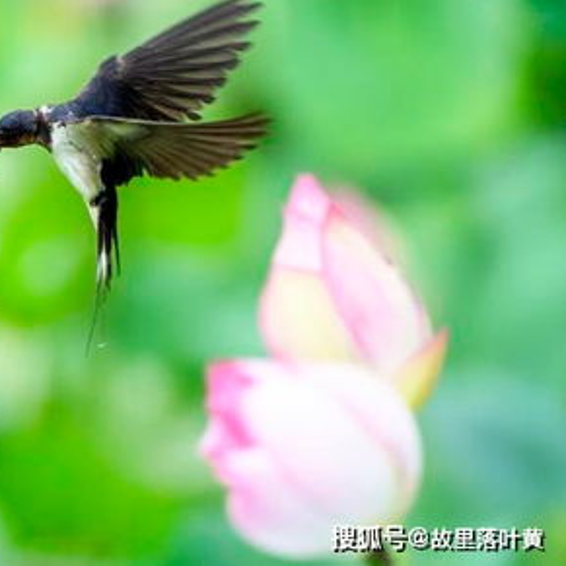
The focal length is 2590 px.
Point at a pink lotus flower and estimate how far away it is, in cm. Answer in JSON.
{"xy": [345, 294], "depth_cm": 130.0}
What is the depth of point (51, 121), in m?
1.348
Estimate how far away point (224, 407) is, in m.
1.413
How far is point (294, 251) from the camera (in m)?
1.324
